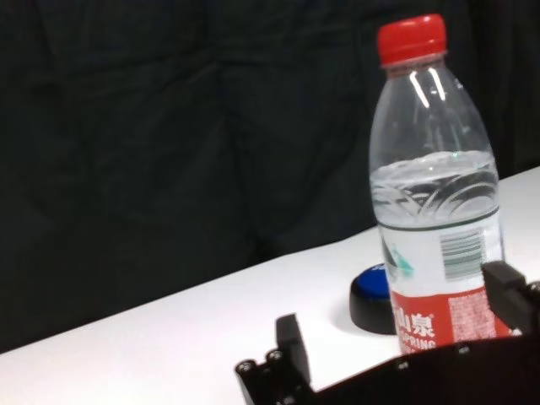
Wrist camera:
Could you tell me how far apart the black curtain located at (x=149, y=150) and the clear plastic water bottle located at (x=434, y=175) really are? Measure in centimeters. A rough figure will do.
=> 38
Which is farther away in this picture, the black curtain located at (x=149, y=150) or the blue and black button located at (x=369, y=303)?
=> black curtain
